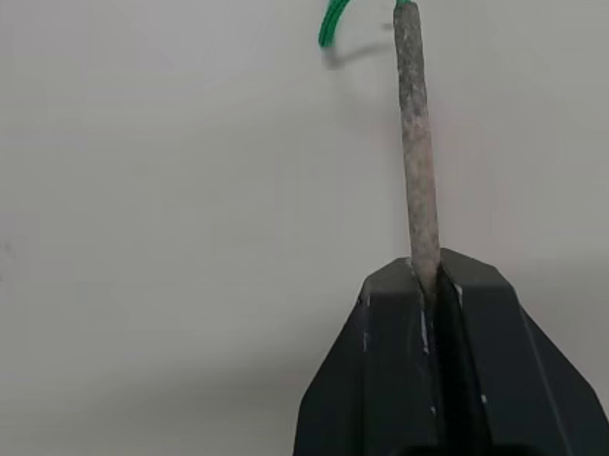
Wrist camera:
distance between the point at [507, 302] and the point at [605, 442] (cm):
2
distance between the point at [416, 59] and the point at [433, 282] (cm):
4
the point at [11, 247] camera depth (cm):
13
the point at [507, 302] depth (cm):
7
